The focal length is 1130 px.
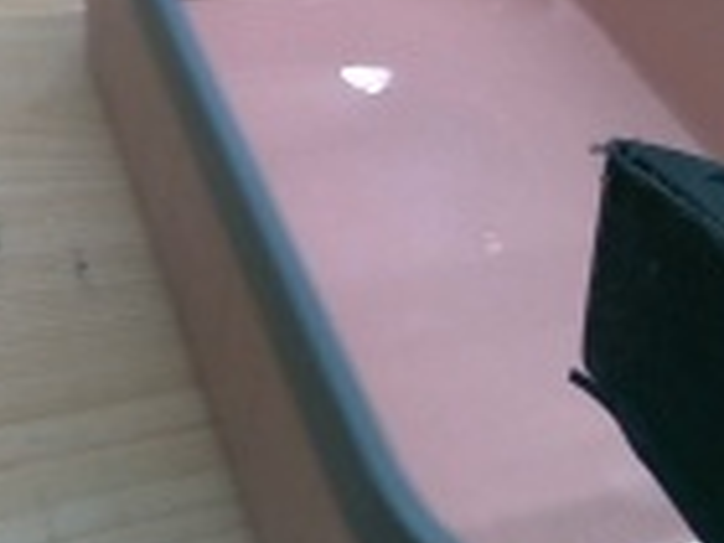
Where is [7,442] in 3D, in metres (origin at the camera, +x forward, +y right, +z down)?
(0.247, -0.079, 0.039)

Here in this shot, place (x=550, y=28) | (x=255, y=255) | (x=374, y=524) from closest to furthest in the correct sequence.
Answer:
1. (x=374, y=524)
2. (x=255, y=255)
3. (x=550, y=28)

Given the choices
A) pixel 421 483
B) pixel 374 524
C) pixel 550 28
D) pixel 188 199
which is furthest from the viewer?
pixel 550 28

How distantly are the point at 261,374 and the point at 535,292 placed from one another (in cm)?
11.8

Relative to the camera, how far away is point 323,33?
0.367m

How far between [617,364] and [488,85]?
27.0 centimetres

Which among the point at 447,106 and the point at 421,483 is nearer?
the point at 421,483

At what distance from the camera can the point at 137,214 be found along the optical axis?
30.0 cm

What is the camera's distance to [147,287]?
284 millimetres

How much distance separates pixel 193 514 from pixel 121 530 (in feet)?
0.053

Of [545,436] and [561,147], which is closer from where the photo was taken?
[545,436]

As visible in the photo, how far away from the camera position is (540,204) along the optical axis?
1.098ft

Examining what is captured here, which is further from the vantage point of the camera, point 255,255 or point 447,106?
point 447,106

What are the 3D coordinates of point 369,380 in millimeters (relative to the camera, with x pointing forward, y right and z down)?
(280, 1, 26)

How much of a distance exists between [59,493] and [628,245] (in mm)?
174

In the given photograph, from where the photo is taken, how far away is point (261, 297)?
185 mm

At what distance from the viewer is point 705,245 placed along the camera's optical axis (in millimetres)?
90

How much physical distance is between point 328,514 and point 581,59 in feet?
0.763

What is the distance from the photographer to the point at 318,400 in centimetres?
16.8

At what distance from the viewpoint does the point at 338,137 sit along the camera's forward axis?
1.098 ft

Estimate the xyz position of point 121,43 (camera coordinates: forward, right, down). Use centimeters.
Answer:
(26.7, -5.9, -5.6)

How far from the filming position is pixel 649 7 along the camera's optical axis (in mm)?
374

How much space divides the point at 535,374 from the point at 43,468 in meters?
0.123
